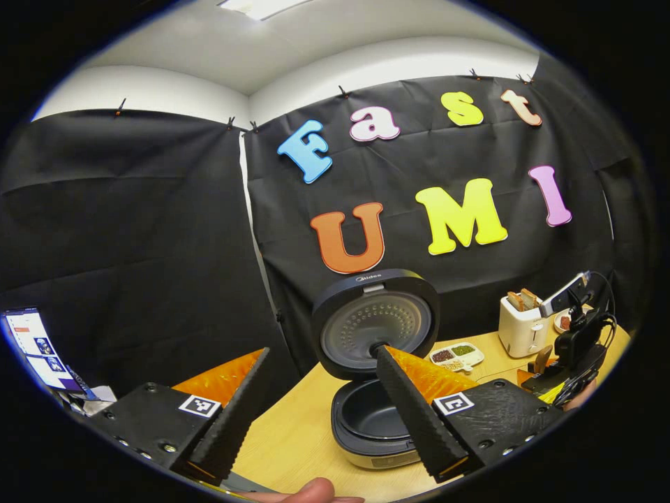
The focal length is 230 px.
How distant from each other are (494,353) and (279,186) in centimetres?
114.0

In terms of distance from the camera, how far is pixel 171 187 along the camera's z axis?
66.3 cm

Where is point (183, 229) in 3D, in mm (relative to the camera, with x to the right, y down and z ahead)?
(-574, -97, 706)

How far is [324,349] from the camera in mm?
347

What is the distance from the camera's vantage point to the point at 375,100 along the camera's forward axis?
2.828 ft

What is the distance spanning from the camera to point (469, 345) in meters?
0.546

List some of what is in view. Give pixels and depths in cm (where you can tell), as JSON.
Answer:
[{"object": "dark round rice cooker", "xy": [373, 413], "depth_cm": 33.2}, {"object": "pale wooden tabletop", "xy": [296, 433]}]

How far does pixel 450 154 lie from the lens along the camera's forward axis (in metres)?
0.750

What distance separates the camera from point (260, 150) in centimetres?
102.6

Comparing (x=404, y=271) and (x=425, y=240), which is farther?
(x=425, y=240)

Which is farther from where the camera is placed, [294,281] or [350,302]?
[294,281]

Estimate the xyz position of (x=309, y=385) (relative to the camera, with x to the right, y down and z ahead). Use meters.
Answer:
(-0.075, 0.460, 0.562)

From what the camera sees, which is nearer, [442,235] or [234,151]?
[442,235]

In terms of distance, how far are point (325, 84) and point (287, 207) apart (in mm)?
1152

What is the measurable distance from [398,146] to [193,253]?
3.205 feet

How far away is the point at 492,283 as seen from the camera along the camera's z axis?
683mm

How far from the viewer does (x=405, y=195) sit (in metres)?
0.841

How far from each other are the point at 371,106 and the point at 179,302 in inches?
50.34
